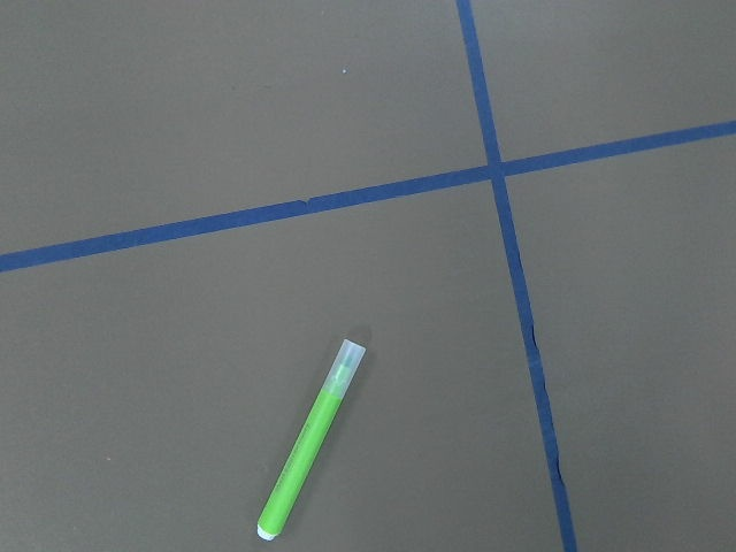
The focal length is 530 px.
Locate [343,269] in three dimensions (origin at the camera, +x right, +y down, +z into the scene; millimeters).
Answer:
(-16, -6, 355)

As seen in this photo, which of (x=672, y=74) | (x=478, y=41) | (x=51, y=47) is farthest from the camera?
(x=672, y=74)

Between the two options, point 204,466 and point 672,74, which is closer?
point 204,466

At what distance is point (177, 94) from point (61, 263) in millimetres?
127

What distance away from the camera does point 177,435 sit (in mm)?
337

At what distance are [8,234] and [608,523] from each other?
449 mm

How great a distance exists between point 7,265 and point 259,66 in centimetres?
19.7

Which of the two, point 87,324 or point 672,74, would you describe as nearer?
point 87,324

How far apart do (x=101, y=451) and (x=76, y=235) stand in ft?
0.440

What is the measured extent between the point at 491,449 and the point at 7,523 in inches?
12.22

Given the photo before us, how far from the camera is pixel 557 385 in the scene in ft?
1.255

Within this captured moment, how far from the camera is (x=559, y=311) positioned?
383 millimetres

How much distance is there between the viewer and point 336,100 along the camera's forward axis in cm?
35.4

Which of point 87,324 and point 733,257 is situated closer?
point 87,324

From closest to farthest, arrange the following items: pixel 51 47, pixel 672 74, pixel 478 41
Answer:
pixel 51 47 → pixel 478 41 → pixel 672 74

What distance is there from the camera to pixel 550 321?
38.2 centimetres

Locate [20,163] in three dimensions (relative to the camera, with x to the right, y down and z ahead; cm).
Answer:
(-21.0, -6.9, 32.0)

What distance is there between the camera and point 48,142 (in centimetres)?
32.3

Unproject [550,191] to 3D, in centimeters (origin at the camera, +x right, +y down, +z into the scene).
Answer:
(13.0, -6.2, 38.2)

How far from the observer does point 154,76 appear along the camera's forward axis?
1.095 ft

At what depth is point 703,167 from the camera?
1.325 ft

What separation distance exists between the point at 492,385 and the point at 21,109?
1.147ft

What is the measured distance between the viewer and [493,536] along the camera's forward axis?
0.374 m
